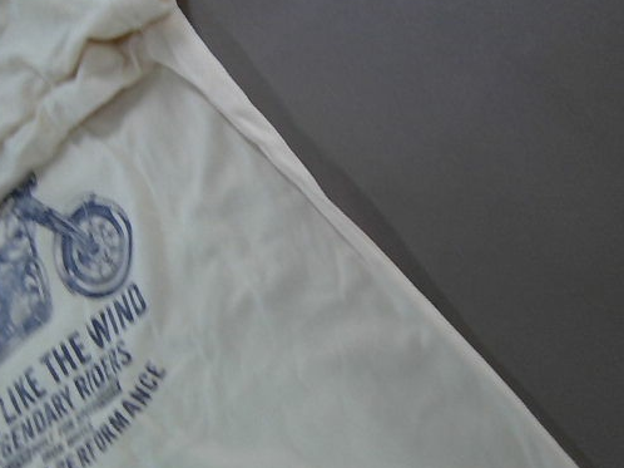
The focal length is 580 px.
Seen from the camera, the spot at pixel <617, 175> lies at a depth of 21 cm.
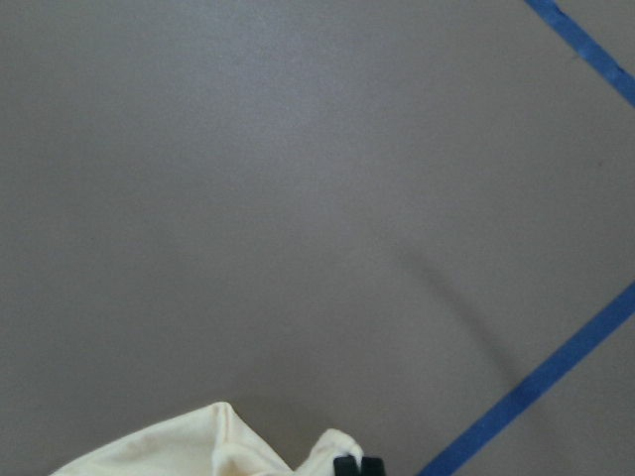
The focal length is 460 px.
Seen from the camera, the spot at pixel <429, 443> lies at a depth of 20 cm.
